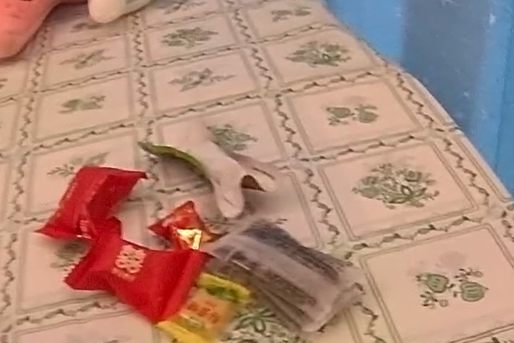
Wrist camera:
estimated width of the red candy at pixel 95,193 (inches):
1.4
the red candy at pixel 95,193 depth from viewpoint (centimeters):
39.3
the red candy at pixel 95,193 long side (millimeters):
58
